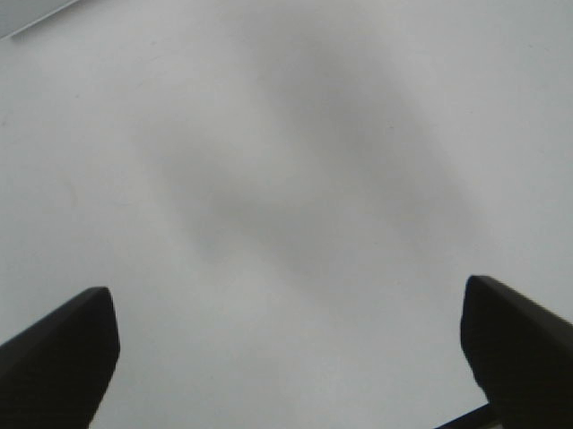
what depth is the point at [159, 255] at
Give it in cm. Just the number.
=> 26.3
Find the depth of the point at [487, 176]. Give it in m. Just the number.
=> 0.255
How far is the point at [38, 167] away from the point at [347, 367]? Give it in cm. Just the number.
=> 21.6
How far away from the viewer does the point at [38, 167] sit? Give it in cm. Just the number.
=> 26.0
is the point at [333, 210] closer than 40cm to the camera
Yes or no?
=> Yes
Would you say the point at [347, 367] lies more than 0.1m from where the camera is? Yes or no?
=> Yes
